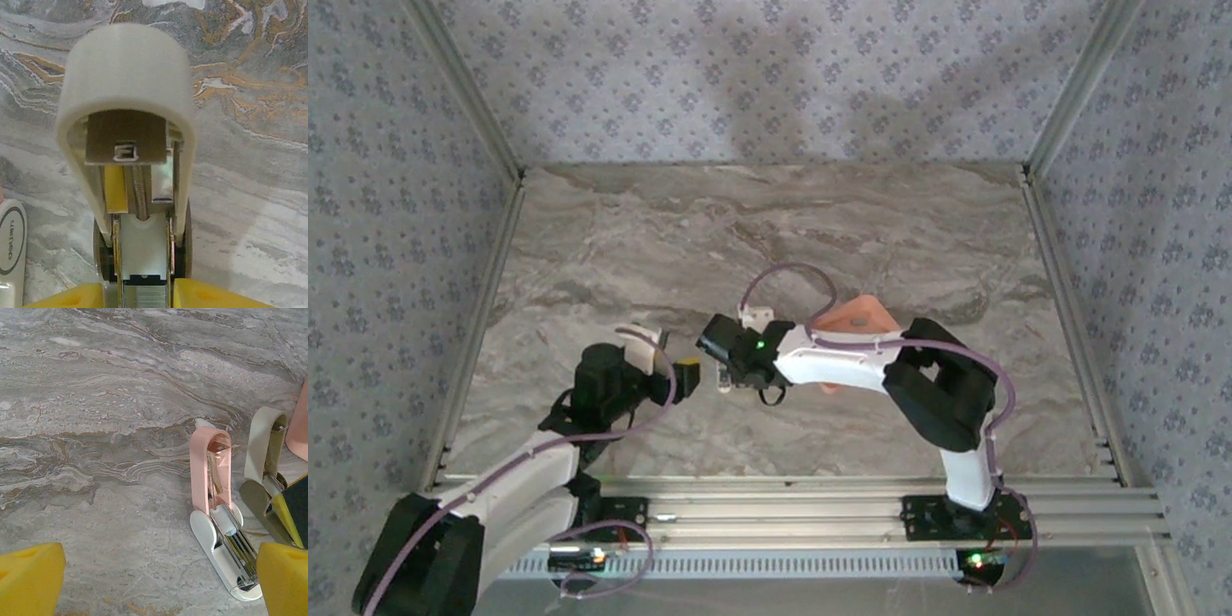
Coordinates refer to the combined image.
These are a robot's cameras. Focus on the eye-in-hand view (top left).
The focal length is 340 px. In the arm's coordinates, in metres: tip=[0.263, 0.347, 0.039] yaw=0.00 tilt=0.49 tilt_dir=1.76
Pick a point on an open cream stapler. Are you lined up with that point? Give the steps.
Open cream stapler: at (127, 67)
Spot straight below the gripper: (140, 292)
Offset right in the image ≈ 0.004 m
Offset up in the image ≈ 0.047 m
Image right, in the arm's axes = (cos(yaw), sin(yaw)) = (cos(0.00), sin(0.00)) = (1.000, 0.000)
Image up, in the arm's axes = (-sin(yaw), cos(yaw)) = (0.000, 1.000)
Move = offset right × image right + offset up × image up = 0.004 × (1.000, 0.000) + 0.047 × (0.000, 1.000) = (0.004, 0.047) m
New position = tip + move = (0.263, 0.347) + (0.004, 0.047) = (0.267, 0.394) m
Distance to move = √(0.004² + 0.047²) = 0.047 m
Lined up (within 0.02 m)? 0.047 ≥ 0.02, so no
